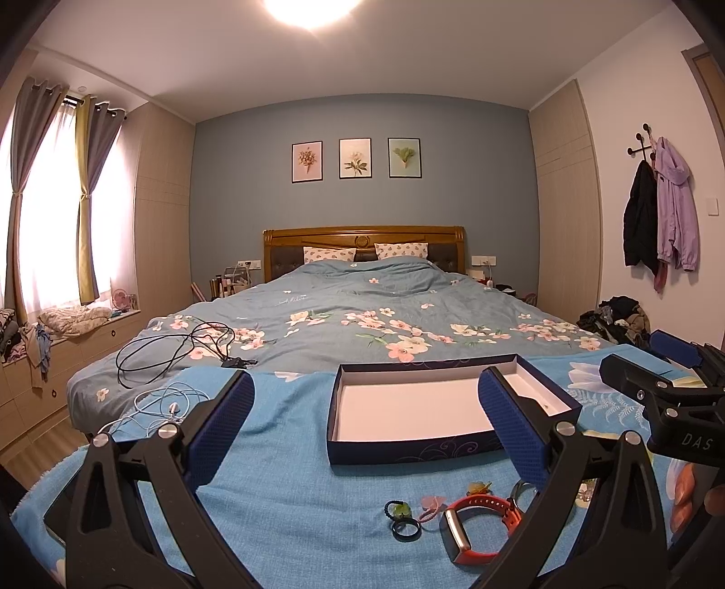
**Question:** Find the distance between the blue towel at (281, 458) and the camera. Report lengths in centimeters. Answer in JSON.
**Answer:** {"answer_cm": 23.9}

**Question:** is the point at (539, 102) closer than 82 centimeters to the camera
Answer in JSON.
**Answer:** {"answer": false}

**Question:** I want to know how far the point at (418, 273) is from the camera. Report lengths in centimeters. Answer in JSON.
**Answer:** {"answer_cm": 196.0}

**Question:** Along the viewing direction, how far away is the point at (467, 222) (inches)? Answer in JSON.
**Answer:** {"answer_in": 93.5}

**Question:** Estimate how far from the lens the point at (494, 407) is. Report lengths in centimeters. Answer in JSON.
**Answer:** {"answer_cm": 9.2}

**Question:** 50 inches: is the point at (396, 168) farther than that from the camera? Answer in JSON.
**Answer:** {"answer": true}

